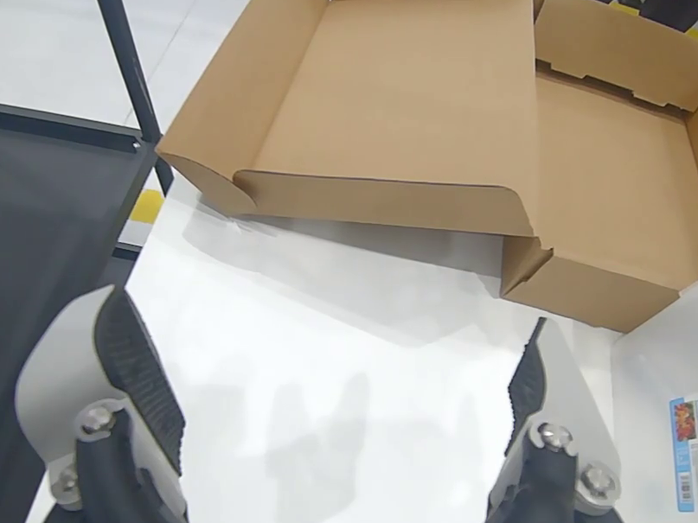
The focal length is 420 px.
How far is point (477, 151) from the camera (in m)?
0.288
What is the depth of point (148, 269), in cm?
29.5
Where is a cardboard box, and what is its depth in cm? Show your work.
Pixel: (372, 86)
Opposite edges: (211, 62), (535, 84)
Size in the image = √((535 − 211)² + (84 − 62)²) = 325 px
Real size ≈ 24.6 cm
Depth = focal length × real size / size in the image = 420 × 24.6 / 325 = 31.8 cm
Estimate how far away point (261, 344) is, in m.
0.279
